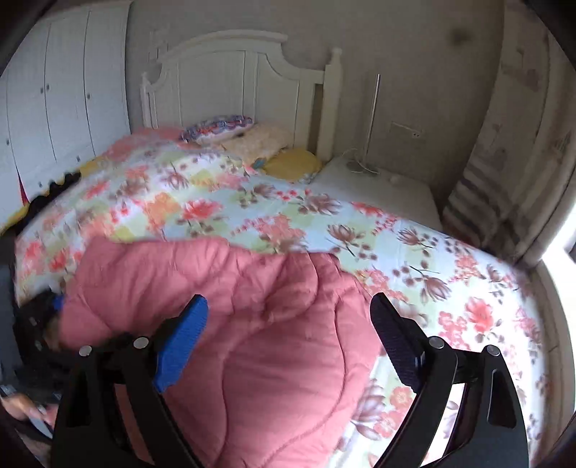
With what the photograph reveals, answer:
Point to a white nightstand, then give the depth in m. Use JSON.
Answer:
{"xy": [378, 187], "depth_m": 0.851}

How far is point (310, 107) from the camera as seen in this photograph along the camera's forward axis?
0.96 meters

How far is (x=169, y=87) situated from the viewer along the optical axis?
1150 mm

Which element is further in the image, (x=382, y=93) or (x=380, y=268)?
(x=382, y=93)

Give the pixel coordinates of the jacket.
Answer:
[252,324]

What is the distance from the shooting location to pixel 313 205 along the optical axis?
43.3 cm

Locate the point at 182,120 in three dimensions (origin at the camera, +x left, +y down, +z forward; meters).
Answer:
(0.766, -0.830, 1.288)

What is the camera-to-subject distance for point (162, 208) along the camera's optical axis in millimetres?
377

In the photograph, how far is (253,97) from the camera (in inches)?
40.41

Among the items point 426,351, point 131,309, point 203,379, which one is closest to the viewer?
point 426,351

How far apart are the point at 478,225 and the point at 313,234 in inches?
27.70

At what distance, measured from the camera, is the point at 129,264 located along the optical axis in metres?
0.14

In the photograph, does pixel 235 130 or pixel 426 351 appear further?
pixel 235 130

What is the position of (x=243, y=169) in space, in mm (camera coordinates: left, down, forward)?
(114, -168, 525)

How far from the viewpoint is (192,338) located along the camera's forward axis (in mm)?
83

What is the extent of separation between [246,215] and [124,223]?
0.23m

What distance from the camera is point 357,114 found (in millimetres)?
915

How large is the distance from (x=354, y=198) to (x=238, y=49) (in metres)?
1.02

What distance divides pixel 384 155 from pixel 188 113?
1.27 metres
